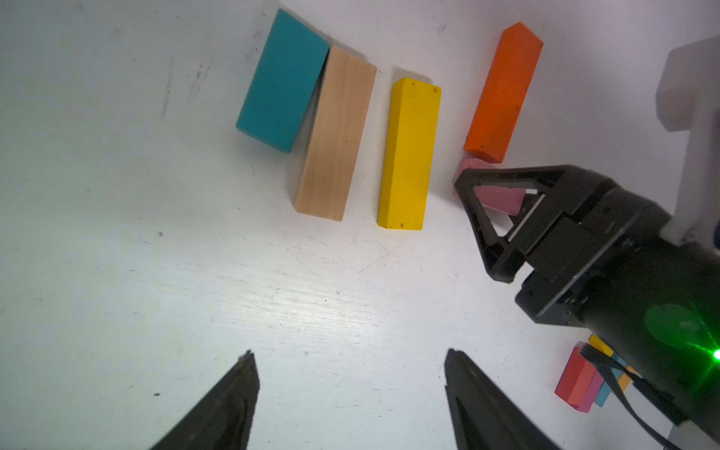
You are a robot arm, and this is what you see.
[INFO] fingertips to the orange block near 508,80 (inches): 7.9
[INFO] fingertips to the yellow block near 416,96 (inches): 5.7
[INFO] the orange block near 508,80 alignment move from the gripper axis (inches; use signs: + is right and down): 4.3, -3.6
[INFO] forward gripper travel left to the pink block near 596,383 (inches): 4.9
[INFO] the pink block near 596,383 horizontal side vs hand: right
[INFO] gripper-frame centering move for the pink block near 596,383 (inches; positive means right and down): 11.3, 8.3
